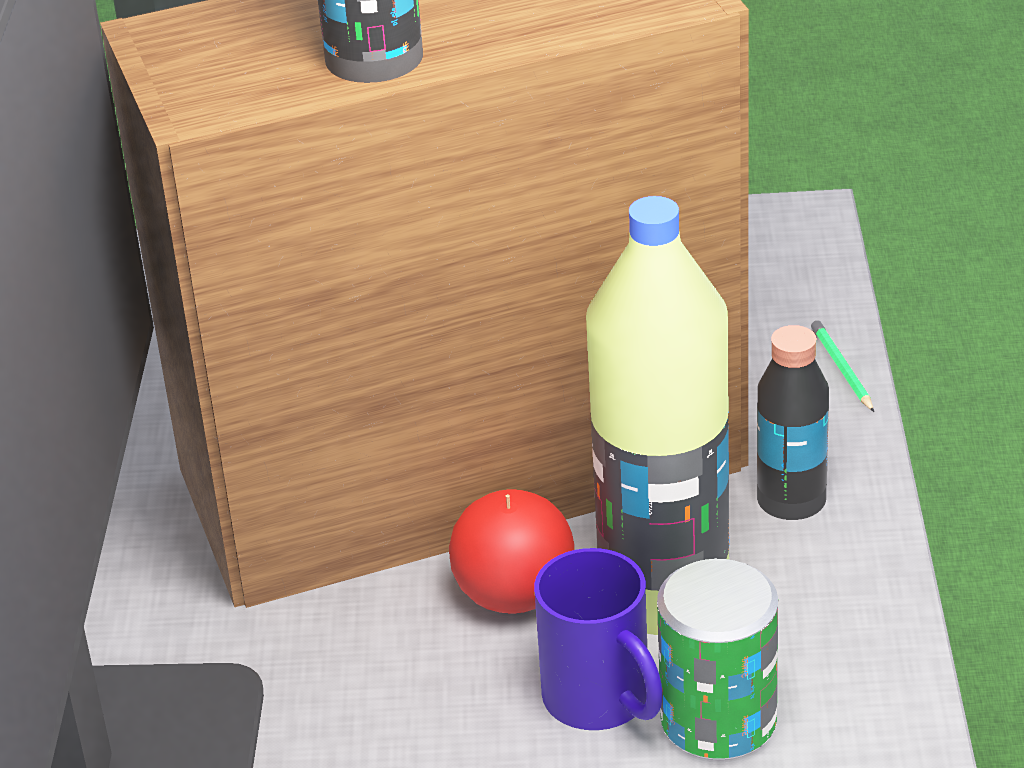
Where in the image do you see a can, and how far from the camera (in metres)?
[718, 658], 1.542 metres

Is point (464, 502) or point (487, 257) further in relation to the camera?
point (464, 502)

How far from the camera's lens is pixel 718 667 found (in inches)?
60.90

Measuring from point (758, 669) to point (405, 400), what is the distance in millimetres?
301

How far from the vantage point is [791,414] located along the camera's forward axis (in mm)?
1719

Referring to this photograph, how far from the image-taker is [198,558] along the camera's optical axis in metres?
1.78

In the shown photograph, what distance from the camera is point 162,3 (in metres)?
3.23

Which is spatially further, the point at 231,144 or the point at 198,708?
the point at 198,708

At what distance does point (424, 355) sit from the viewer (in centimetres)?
166.3

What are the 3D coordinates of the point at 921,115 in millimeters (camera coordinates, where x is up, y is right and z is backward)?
(373, 569, -3541)

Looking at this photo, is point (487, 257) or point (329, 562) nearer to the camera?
point (487, 257)

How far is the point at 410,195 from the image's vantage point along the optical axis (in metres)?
1.59

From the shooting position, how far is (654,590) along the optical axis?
166.9 cm

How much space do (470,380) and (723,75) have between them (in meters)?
0.26

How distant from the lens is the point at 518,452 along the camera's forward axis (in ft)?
5.71

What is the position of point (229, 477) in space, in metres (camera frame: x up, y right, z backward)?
(-0.061, -0.185, -1.667)

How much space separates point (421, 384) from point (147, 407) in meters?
0.32

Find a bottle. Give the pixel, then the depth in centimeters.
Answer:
(659, 404), 157.2 centimeters

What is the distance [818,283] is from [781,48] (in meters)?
1.76
